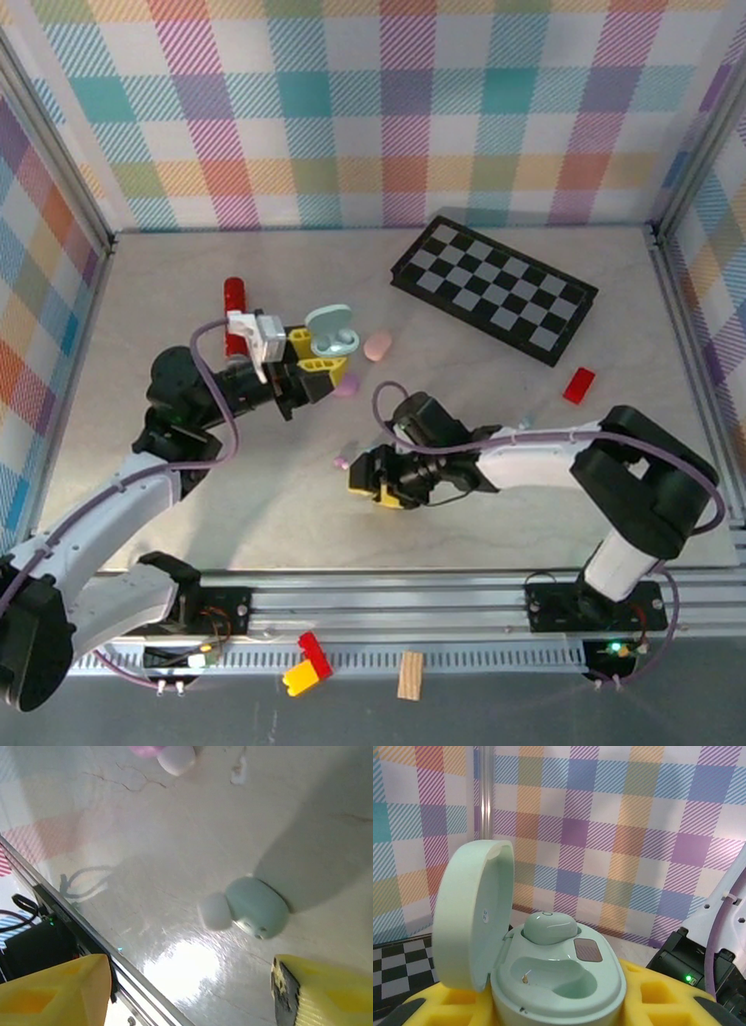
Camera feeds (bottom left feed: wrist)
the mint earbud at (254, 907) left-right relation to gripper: right
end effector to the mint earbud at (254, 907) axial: 0.008 m
